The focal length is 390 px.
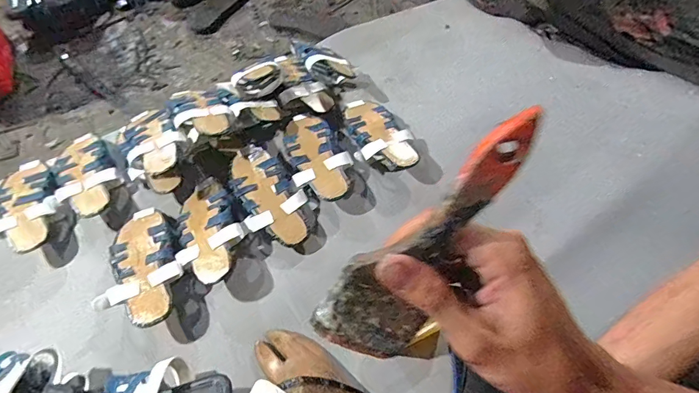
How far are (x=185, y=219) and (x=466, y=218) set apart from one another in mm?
616

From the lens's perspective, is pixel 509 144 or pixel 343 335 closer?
pixel 509 144

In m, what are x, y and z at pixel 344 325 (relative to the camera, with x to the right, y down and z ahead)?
(-0.003, 0.081, 0.247)

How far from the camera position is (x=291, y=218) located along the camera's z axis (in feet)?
2.315

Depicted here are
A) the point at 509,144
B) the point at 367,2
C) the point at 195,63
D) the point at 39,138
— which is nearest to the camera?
the point at 509,144

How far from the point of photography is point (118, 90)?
3.060 ft

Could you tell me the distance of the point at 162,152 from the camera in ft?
2.324

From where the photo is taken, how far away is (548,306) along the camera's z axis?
0.216m

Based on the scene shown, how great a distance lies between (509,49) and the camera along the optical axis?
959mm

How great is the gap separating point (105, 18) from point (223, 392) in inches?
39.54

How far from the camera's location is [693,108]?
2.344 feet

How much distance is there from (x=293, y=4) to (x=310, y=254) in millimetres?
745

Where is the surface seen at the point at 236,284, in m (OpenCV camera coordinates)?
(-0.193, 0.150, 0.676)

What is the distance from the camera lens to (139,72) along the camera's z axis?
0.961 metres

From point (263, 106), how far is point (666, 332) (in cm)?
74.7

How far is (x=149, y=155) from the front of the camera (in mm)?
707

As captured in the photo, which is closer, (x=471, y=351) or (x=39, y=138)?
(x=471, y=351)

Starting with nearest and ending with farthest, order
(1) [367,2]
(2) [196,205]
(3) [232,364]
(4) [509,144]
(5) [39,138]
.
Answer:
(4) [509,144] < (3) [232,364] < (2) [196,205] < (5) [39,138] < (1) [367,2]

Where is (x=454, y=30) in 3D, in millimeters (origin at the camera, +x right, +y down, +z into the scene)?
(273, -431, 1023)

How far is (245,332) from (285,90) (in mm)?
492

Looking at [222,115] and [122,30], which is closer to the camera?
[222,115]

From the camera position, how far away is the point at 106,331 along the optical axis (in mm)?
640

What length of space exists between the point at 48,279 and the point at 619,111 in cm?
114.2
